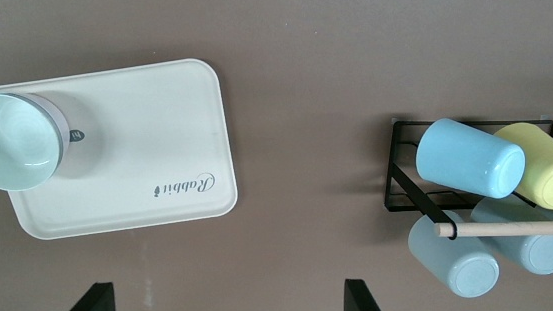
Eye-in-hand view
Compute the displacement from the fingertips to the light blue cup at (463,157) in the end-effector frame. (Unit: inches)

8.8 in to the right; 1.0 in up; 9.2 in forward

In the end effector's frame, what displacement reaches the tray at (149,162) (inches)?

5.3 in to the left; 0.1 in up; 14.1 in forward

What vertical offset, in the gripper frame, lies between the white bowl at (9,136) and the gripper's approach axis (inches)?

1.6 in up

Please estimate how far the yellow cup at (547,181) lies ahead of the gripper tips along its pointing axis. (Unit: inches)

8.8 in

